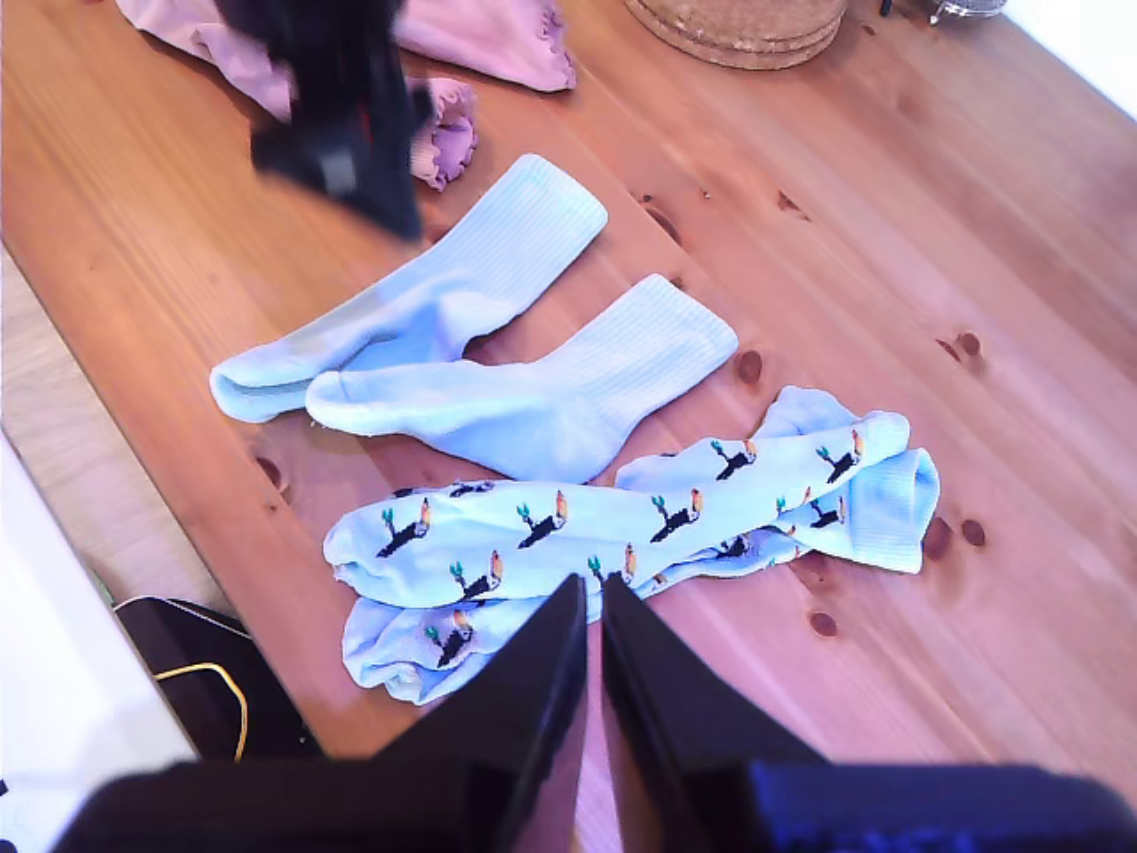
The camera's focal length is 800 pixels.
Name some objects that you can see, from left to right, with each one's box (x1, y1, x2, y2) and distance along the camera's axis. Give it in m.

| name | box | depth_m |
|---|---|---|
| plain light blue sock | [210, 155, 608, 423] | 0.465 |
| plain light blue sock | [306, 275, 737, 483] | 0.397 |

